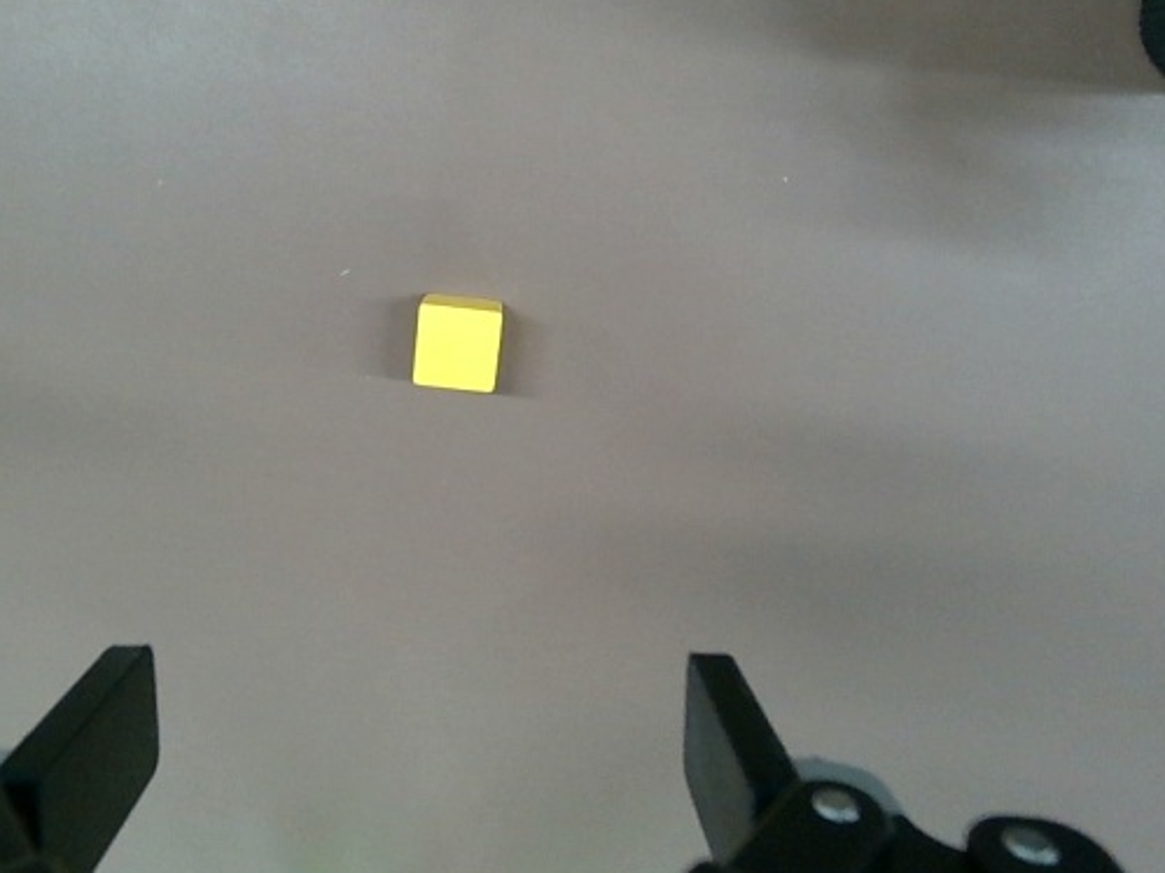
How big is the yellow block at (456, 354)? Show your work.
True span ≈ 5.6 cm
Edge pixels: (453, 389), (463, 296)
Span in the image = √((463 - 453)² + (389 - 296)²) = 94 px
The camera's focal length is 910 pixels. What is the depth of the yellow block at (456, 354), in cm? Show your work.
Depth = focal length · true span / span in the image = 910 · 5.6 / 94 = 54.2 cm
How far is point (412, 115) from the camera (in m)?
0.562
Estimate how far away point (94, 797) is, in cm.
12.7
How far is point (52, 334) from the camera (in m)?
0.598
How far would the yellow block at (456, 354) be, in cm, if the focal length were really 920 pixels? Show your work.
Depth = focal length · true span / span in the image = 920 · 5.6 / 94 = 54.8 cm
